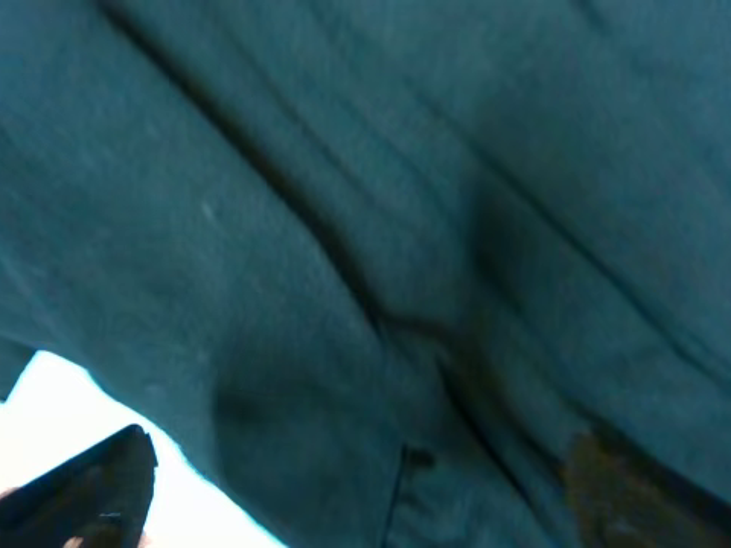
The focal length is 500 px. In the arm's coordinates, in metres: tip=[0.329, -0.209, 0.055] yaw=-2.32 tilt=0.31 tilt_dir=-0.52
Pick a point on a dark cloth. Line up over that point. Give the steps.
Dark cloth: at (405, 235)
Spot straight below the gripper: (371, 375)
Error right in the picture ≈ 0.009 m
Error up in the picture ≈ 0.039 m
Picture right, in the arm's axes = (cos(yaw), sin(yaw)) = (cos(-2.32), sin(-2.32)) = (-0.681, -0.732)
Picture up, in the arm's axes = (-sin(yaw), cos(yaw)) = (0.732, -0.681)
Move = error right × picture right + error up × picture up = 0.009 × (-0.681, -0.732) + 0.039 × (0.732, -0.681) = (0.022, -0.033) m
Target = tip + move = (0.329, -0.209) + (0.022, -0.033) = (0.351, -0.242) m
Distance to move = √(0.022² + (-0.033)²) = 0.040 m
Already lined up (within 0.02 m)? 0.040 ≥ 0.02, so no
